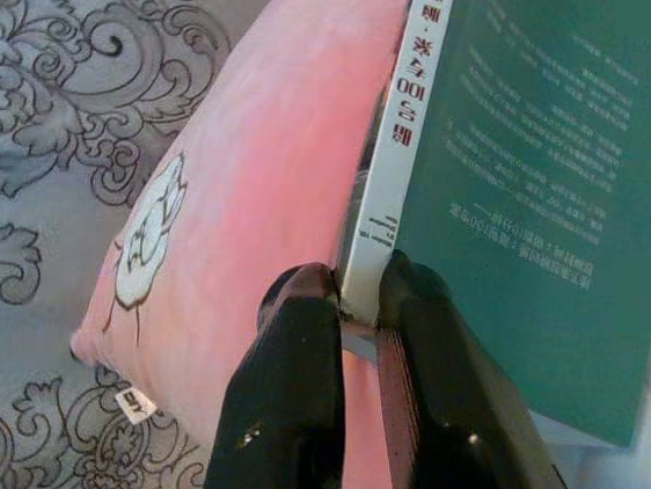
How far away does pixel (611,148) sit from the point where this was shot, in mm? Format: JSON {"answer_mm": 155}
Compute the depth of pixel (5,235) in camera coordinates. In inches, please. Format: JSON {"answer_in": 11}
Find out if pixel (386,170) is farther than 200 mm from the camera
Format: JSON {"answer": false}
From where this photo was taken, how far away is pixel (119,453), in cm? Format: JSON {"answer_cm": 29}
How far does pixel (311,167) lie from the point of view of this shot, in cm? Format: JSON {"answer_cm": 16}
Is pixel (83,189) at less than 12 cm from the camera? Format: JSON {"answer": false}
